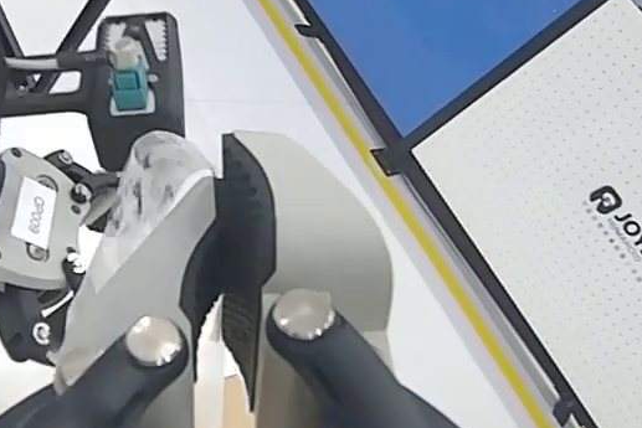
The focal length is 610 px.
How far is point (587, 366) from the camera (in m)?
2.132
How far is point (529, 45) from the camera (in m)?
2.156
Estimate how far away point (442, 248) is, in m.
2.382
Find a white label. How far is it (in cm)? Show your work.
Location: (35, 204)
Edge pixels: (28, 242), (40, 184)
Apparent span = √((40 - 28)² + (242 - 184)²) = 59 px
Actual span ≈ 2.9 cm
Depth = focal length · actual span / apparent span = 610 · 2.9 / 59 = 30.0 cm
